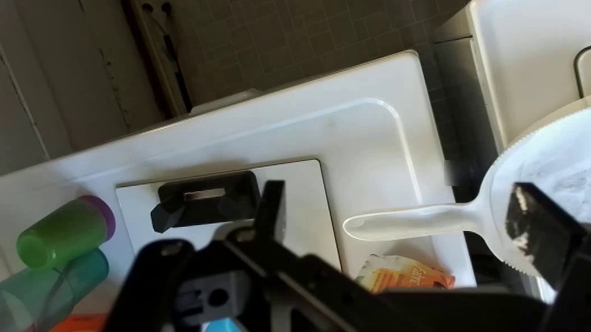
A grasp on the green cup at (65, 232) requires a jaw opening of about sixty-nine millimetres.
Comparing the white dustpan at (590, 173) with the green cup at (65, 232), the object at greater depth is the green cup.
The segment joining the white dustpan at (590, 173) and the green cup at (65, 232) has a length of six hundred thirty-five millimetres.
